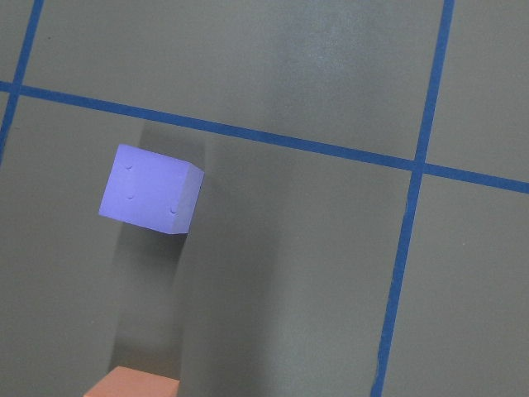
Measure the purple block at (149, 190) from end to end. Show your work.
True size ≈ 7.8 cm
Endpoints: (108, 178), (195, 203)
Apparent size = √((195 - 108)² + (203 - 178)²) = 91 px
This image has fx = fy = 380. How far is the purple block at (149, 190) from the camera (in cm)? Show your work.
Depth = focal length × true size / apparent size = 380 × 7.8 / 91 = 32.6 cm
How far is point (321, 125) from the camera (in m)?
0.368
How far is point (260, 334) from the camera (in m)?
0.356
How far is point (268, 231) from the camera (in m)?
0.363
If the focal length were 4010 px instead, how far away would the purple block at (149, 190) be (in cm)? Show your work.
Depth = focal length × true size / apparent size = 4010 × 7.8 / 91 = 343.7 cm
